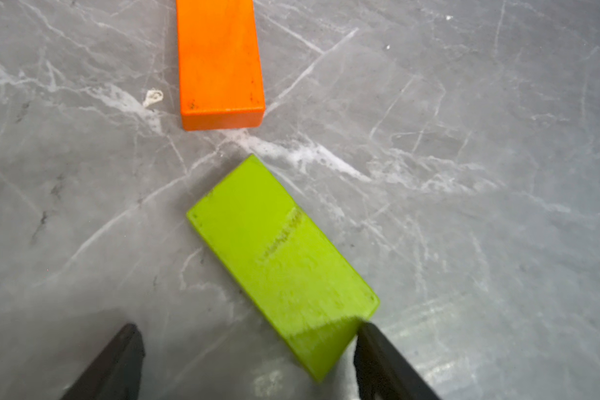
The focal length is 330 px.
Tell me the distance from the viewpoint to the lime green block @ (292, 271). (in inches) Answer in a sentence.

The lime green block @ (292, 271) has a depth from the camera of 3.8 in.

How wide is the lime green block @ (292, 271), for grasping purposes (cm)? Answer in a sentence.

From the image, the width of the lime green block @ (292, 271) is estimated at 2.8 cm.

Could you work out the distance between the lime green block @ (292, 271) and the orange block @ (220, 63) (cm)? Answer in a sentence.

The actual distance between the lime green block @ (292, 271) and the orange block @ (220, 63) is close to 6.8 cm.

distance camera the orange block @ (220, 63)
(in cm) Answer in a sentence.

The range from the camera to the orange block @ (220, 63) is 11.5 cm.

